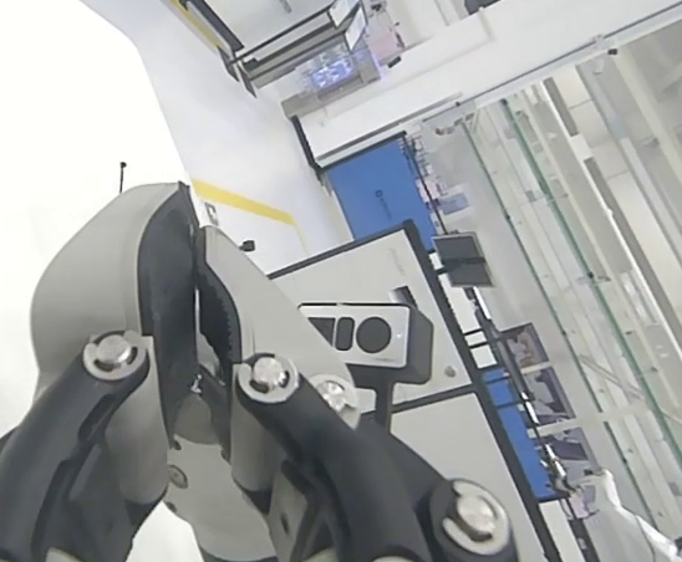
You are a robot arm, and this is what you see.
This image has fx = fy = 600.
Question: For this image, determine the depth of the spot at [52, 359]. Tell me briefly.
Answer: 0.09 m from the camera.

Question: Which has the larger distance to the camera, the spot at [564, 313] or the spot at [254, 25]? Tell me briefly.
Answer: The more distant is the spot at [564, 313].

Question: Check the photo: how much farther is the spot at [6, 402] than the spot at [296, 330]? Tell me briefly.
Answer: Just about 0.18 m.

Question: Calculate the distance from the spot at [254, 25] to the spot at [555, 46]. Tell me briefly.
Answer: It comes to 1.94 m.

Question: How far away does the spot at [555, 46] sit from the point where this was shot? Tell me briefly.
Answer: Its depth is about 3.95 m.

